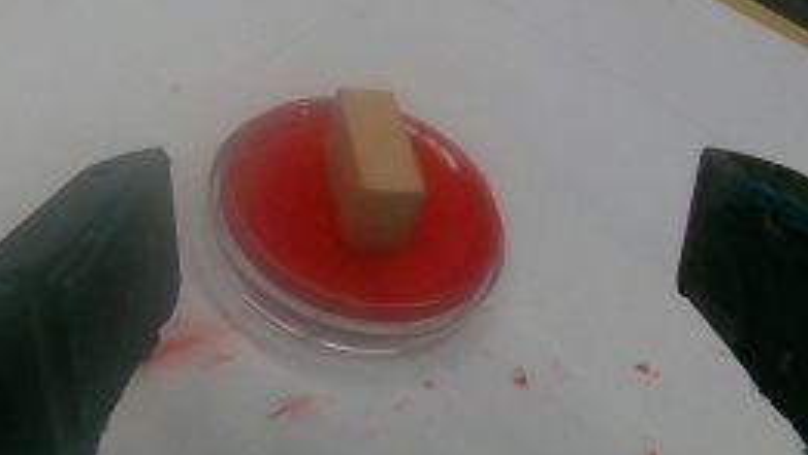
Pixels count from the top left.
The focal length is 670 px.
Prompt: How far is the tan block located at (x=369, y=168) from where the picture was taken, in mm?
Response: 152 millimeters

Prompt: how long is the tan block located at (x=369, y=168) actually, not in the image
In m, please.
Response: 0.041 meters

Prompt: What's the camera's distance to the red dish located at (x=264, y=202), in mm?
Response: 165 millimeters

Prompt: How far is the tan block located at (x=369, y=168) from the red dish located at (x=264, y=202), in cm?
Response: 3.0 centimeters

